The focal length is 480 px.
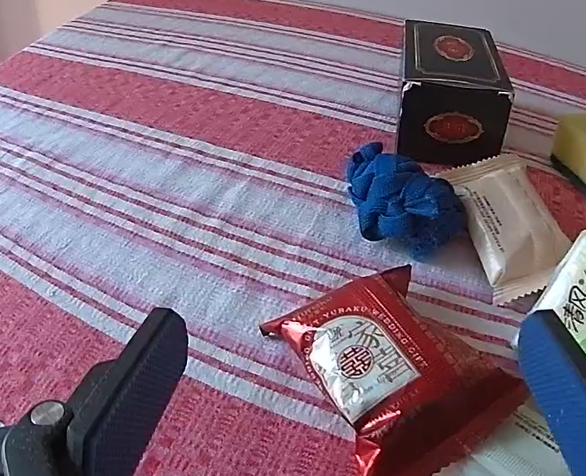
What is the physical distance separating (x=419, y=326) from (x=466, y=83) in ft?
0.420

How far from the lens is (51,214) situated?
0.700 feet

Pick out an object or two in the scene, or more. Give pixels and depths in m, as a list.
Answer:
- red snack packet (390, 373): 0.131 m
- striped cloth (71, 192): 0.225 m

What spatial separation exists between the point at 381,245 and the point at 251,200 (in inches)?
2.48

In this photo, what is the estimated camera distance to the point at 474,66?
221 mm

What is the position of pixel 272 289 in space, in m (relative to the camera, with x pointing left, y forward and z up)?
(0.008, 0.187, -0.020)

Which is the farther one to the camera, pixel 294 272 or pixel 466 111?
pixel 466 111

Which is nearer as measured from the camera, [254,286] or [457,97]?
[254,286]

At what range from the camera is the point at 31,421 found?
0.235ft

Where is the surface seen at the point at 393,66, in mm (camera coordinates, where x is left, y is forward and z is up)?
(-71, 322, 121)

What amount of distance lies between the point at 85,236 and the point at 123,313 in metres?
0.049

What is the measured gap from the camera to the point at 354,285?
157mm

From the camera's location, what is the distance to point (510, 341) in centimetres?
16.7

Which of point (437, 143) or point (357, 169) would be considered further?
point (437, 143)

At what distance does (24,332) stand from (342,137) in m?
0.186

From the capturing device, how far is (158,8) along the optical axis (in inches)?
16.00

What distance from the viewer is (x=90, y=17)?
1.295 ft

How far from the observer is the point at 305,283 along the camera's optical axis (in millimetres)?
189
